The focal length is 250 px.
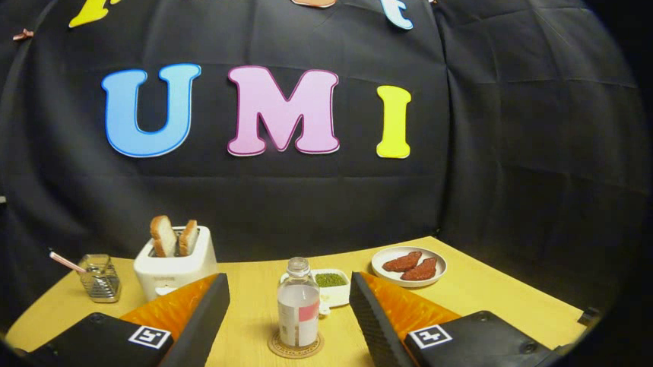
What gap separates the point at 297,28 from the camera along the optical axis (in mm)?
694

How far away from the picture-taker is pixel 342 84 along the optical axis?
2.549ft

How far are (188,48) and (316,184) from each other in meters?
0.639

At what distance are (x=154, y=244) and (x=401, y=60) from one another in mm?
1075

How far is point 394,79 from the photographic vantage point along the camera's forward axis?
867mm

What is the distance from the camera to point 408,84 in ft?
2.944

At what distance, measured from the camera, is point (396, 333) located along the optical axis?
0.081 meters

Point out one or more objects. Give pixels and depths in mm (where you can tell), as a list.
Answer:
- straw (68,263)
- round coaster (295,352): 292 mm
- clear bottle (299,304)

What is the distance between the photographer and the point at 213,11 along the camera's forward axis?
56.8cm

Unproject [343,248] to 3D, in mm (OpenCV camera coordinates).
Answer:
(65, 260, 840)

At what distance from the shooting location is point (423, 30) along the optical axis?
93.9cm

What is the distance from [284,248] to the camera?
0.751m

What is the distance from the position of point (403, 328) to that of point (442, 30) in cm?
145.2

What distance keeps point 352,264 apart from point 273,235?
10.29 inches

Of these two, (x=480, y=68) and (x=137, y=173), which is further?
(x=480, y=68)

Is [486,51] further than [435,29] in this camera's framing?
No

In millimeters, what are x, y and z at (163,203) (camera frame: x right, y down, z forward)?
(-453, 68, 592)

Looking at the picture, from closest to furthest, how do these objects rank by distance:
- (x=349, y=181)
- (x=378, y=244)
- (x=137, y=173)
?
(x=137, y=173) < (x=349, y=181) < (x=378, y=244)
